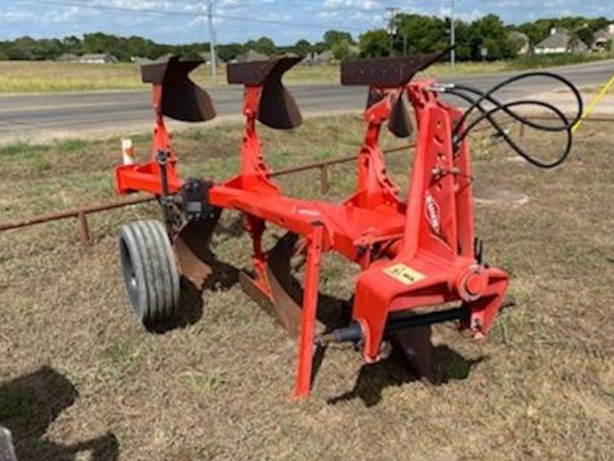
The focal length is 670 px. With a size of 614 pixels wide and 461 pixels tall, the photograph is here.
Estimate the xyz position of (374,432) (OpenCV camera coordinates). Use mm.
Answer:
(333, 990, 3296)

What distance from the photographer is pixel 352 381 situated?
12.3 ft

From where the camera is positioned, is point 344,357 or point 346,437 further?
point 344,357

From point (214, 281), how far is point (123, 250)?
88 centimetres

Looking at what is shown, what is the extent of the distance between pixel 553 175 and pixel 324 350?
21.4ft

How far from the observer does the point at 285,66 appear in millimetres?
4654

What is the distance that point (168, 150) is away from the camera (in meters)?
5.12

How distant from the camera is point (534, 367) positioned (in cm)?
385

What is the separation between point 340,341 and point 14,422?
175 cm

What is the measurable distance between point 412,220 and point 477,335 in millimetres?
622

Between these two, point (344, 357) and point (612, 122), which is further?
point (612, 122)

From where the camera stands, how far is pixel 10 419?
11.4 feet

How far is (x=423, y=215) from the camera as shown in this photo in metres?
3.17

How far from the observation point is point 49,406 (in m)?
3.61

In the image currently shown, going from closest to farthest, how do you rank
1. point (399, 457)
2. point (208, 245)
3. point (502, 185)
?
point (399, 457)
point (208, 245)
point (502, 185)

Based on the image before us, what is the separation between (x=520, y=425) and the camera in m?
3.30

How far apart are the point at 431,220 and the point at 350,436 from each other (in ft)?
3.67

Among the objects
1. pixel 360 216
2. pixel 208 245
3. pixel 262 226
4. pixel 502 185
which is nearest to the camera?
pixel 360 216

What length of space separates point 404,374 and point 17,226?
346 cm

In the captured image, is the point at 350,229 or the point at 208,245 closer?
the point at 350,229

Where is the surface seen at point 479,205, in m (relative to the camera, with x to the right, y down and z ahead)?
(2.03, -0.29, 7.79)

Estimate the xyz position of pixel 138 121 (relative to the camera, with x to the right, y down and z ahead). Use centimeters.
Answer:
(-442, -285, 1756)

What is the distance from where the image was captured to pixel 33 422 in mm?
3441
